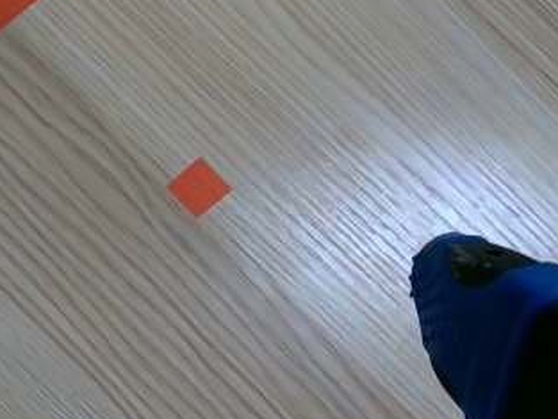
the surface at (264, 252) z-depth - 12 in
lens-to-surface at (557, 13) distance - 14 in
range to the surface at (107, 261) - 11 in
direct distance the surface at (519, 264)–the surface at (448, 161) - 9 in
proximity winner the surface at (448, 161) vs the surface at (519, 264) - the surface at (519, 264)
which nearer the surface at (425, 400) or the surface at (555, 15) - the surface at (425, 400)
